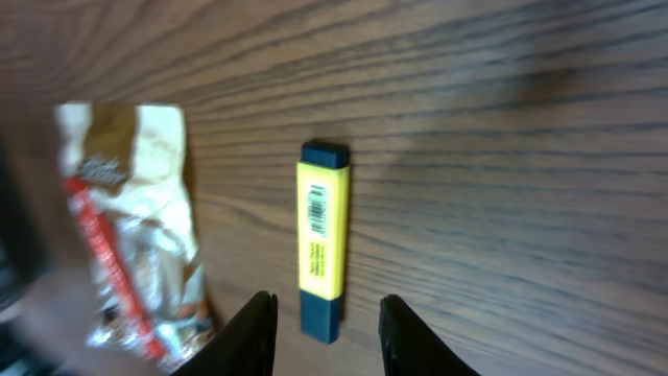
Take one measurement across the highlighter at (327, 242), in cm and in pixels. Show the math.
Actual size ≈ 2.5 cm
Endpoints: (299, 242), (346, 242)
Size in pixels = 346 − 299 = 47 px
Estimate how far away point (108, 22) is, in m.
0.215
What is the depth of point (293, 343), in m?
0.238
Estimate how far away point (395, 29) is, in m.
0.131
